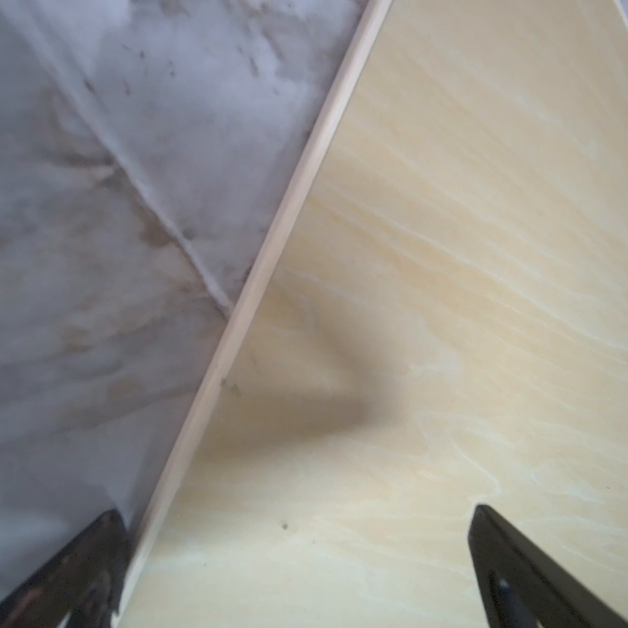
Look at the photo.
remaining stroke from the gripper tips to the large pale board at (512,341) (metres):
0.06
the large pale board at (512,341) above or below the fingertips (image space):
above
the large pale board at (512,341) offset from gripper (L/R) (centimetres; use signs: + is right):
+8
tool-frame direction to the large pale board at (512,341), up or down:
up
